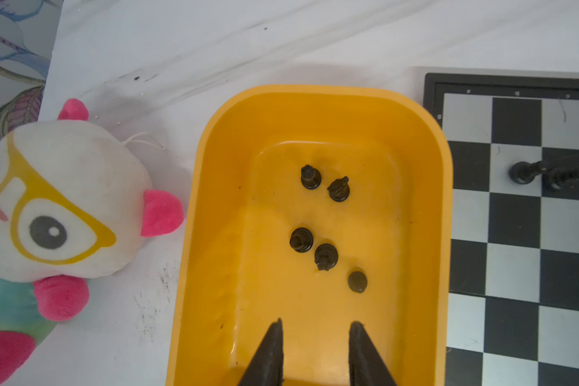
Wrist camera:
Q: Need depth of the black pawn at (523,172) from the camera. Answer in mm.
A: 175 millimetres
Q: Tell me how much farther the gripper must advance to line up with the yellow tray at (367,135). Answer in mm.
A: 138 millimetres
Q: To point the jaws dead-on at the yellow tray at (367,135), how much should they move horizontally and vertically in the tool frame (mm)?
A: 44 millimetres to the right, 40 millimetres up
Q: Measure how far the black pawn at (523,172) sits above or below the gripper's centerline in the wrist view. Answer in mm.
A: 24 millimetres up
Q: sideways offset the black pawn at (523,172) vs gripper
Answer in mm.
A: 150 millimetres to the right
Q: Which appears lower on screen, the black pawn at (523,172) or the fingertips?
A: the fingertips
